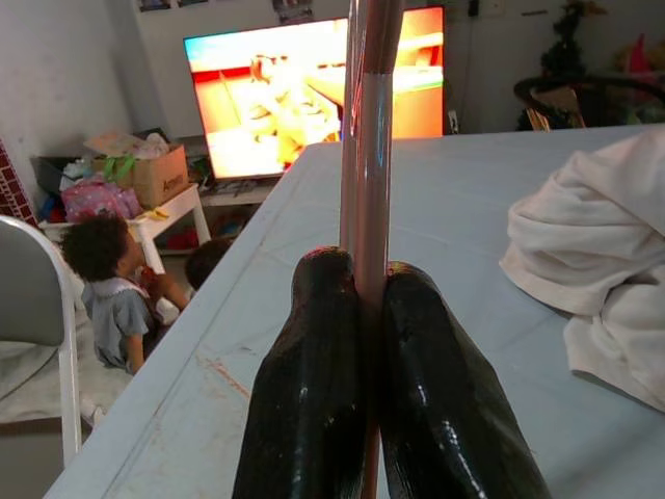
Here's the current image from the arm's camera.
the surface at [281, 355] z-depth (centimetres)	6.6
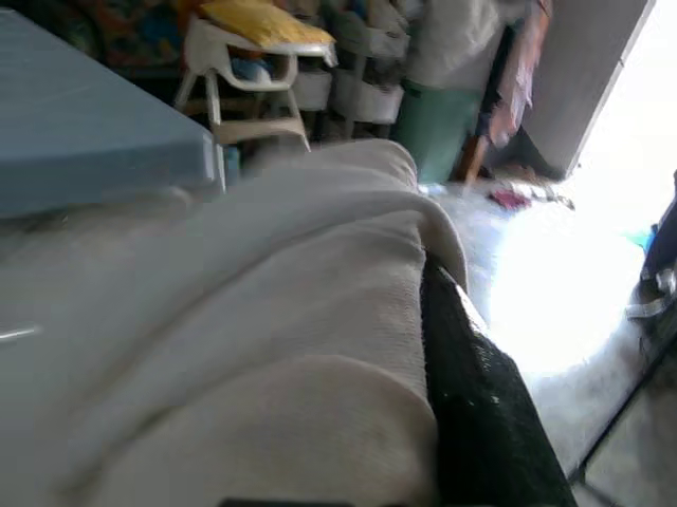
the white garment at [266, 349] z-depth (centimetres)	6.5
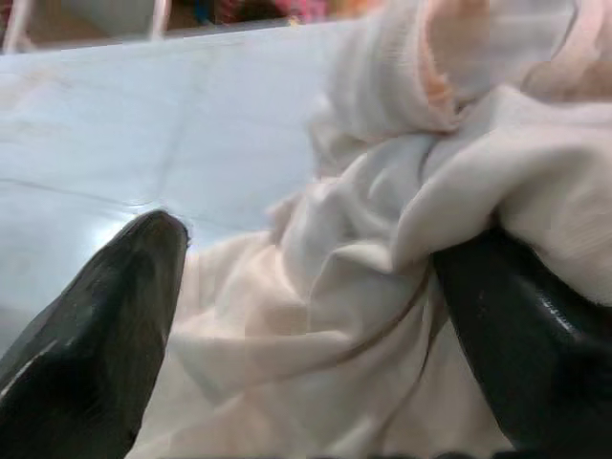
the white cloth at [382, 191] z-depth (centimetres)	8.8
